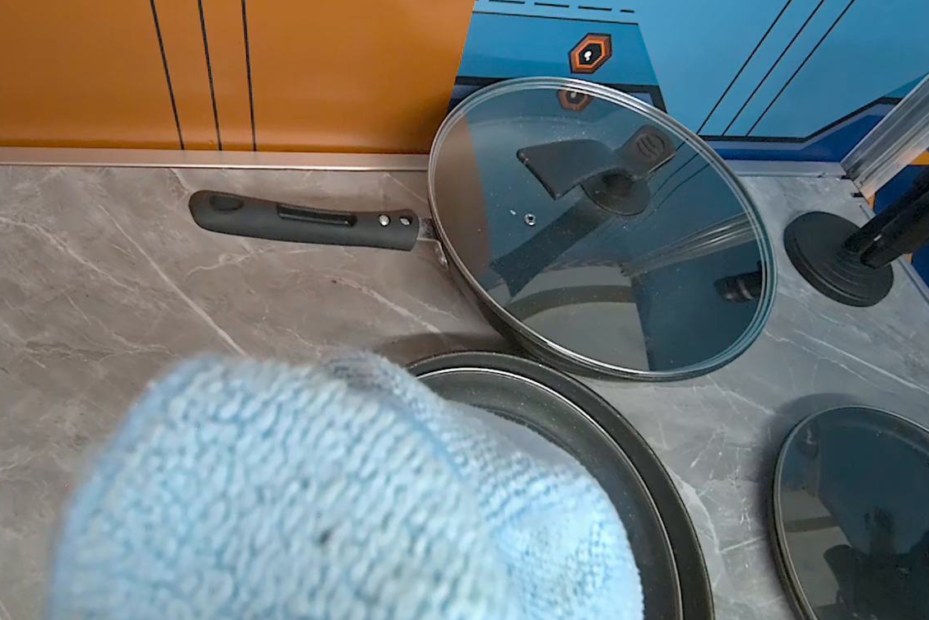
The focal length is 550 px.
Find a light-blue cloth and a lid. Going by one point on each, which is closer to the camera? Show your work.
Light-blue cloth: at (318, 526), depth: about 7.1 cm
Lid: at (598, 221), depth: about 46.7 cm
Depths: 7.1 < 46.7
Closer: light-blue cloth
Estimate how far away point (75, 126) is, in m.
0.536
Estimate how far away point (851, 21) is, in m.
0.579
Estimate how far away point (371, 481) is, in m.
0.074
